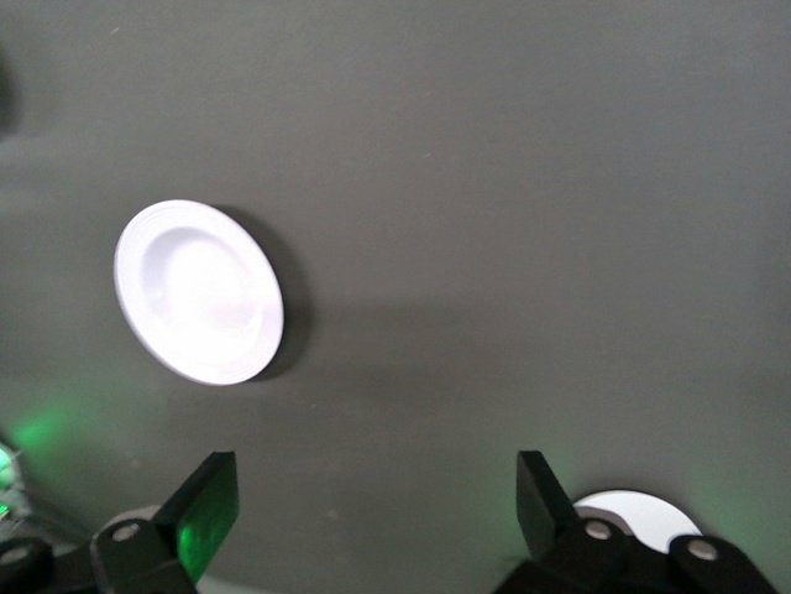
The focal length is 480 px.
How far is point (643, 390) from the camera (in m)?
0.46
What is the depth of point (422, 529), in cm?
60.1
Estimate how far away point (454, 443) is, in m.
0.54
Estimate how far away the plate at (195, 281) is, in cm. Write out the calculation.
Actual span ~ 22.0 cm
Opposite edges: (143, 209), (254, 375)
Apparent span = sqrt((254 - 143)**2 + (375 - 209)**2) = 200 px
Depth = focal length * actual span / apparent span = 480 * 22.0 / 200 = 52.8 cm
